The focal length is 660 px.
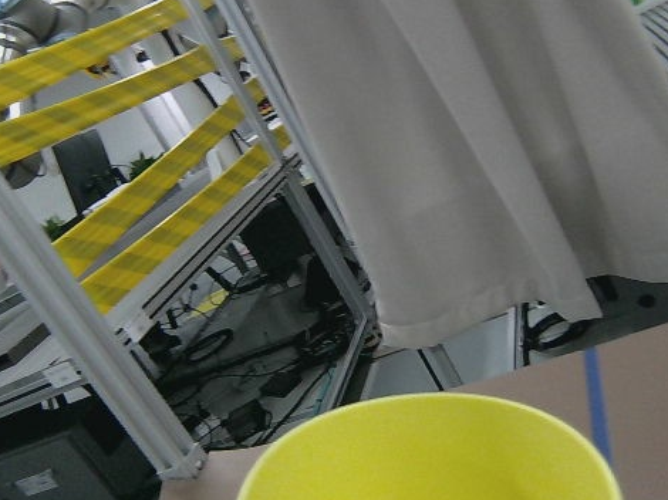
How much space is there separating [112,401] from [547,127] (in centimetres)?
75.2

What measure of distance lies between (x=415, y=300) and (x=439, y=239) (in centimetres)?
11.9

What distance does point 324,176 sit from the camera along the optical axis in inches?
44.27

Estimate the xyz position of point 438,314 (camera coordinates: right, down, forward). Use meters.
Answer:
(0.187, 0.116, 1.170)

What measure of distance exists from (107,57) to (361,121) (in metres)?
1.04

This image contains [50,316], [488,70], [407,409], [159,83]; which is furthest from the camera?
[159,83]

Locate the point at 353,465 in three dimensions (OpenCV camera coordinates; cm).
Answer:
(0.5, 5.1, 15.8)

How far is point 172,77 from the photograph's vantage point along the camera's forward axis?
6.838ft

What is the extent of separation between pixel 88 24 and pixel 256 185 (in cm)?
69.7

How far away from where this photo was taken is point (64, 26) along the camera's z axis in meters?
1.93

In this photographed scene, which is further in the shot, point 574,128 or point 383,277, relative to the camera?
point 383,277

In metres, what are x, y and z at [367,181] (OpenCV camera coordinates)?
(0.056, -0.116, 1.107)

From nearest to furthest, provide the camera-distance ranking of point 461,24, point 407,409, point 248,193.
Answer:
1. point 407,409
2. point 461,24
3. point 248,193

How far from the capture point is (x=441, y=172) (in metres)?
1.08

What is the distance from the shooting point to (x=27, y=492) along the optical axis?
7.073 feet

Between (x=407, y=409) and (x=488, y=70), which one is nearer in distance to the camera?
(x=407, y=409)

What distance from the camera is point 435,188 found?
43.18 inches

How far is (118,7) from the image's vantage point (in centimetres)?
216.0

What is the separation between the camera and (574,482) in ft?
0.44

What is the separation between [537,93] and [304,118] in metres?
0.37

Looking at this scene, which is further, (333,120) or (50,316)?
(333,120)

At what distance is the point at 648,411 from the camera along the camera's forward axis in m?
0.42

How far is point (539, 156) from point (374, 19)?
0.34 meters
